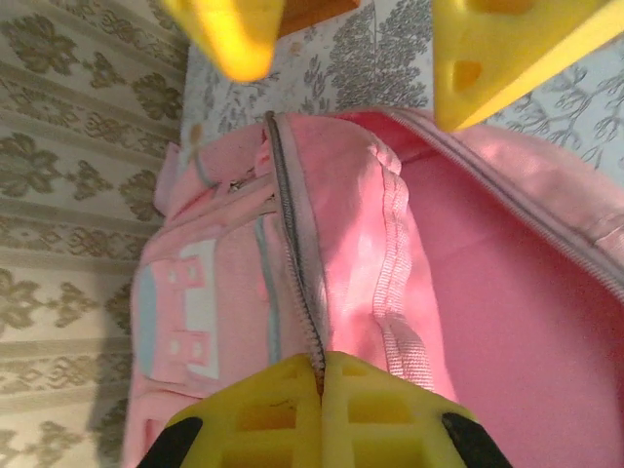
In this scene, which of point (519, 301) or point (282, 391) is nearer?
point (282, 391)

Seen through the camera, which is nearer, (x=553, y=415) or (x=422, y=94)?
(x=553, y=415)

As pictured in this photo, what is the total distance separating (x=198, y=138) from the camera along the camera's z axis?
1.569 ft

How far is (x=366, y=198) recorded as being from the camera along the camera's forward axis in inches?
4.49

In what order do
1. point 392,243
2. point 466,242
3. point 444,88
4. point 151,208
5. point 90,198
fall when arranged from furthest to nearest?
point 151,208 > point 90,198 > point 466,242 > point 392,243 > point 444,88

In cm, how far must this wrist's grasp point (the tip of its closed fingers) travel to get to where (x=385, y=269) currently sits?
3.8

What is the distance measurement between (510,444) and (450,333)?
0.192 feet

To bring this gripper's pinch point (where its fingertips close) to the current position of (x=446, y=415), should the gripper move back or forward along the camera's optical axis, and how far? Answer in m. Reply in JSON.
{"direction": "back", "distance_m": 0.031}

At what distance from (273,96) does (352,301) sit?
1.111ft

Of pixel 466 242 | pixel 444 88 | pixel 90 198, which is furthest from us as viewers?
pixel 90 198

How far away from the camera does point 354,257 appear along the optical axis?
0.106m

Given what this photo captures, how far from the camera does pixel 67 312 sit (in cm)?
41.0

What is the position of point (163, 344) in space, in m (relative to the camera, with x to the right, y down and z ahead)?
(-0.134, 0.097, 0.332)

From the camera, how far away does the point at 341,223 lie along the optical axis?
0.355 feet

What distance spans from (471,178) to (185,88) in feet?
1.433

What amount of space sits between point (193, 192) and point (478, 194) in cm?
25.3

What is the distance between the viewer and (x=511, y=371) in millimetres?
193

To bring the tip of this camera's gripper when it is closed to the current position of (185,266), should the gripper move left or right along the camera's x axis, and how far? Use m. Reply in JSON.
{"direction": "left", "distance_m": 0.106}

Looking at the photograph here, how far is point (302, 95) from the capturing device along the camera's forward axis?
1.208 ft

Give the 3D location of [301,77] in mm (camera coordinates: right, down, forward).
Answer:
(-13, -155, 373)

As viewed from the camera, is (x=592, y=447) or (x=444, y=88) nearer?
(x=444, y=88)

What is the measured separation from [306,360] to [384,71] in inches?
11.12

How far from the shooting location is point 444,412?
0.064m

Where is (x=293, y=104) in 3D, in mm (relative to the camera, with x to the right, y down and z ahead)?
(-21, -128, 373)

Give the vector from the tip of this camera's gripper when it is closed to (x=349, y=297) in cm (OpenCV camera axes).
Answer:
(0.7, -1.7, 0.9)

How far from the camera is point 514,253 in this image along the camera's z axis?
7.96 inches

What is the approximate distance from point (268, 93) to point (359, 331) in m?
0.353
